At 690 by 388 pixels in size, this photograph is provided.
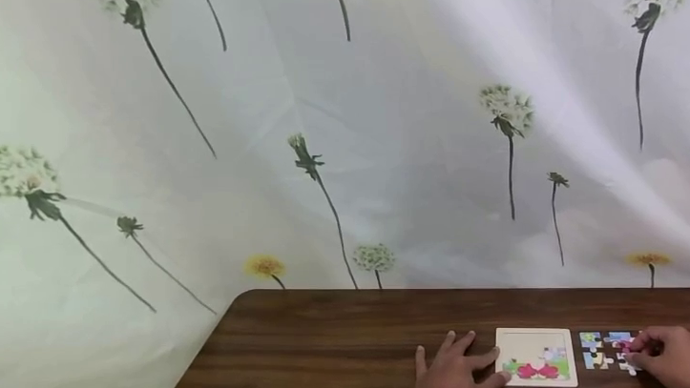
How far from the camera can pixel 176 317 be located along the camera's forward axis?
0.690m

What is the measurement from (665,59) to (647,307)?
410mm

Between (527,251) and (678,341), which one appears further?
(527,251)

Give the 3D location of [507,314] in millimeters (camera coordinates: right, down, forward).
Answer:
(246, 208, 663)

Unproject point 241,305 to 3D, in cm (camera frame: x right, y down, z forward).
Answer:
(-17.3, 21.4, 84.0)

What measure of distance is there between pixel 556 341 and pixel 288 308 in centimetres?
44.5

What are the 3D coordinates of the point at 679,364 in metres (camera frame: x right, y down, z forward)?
(0.378, 0.215, 0.432)

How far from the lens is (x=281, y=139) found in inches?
25.60

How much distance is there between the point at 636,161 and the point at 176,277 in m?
0.659

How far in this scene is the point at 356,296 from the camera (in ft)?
2.645

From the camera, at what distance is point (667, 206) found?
0.555 metres

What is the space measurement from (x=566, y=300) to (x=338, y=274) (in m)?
0.382

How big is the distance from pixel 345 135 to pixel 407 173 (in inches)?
3.82

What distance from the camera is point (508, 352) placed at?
0.589m

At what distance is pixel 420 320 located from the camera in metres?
0.693

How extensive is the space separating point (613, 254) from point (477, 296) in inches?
9.27

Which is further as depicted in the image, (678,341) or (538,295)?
(538,295)

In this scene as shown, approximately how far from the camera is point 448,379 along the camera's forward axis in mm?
508

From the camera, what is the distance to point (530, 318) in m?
0.641

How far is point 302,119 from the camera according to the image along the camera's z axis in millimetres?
633
